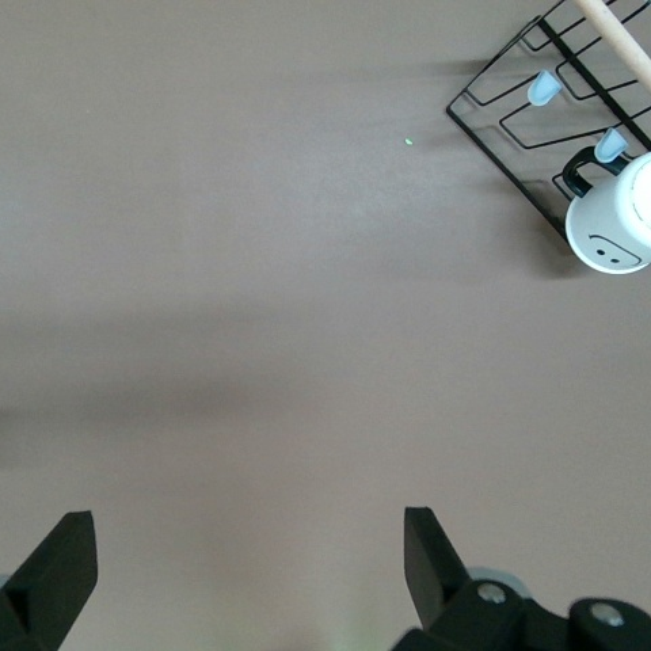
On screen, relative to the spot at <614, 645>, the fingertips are higher.
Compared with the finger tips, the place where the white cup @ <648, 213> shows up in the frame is higher.
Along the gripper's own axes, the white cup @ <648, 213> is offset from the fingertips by 12.4 inches right, 4.8 inches up and 11.0 inches forward.
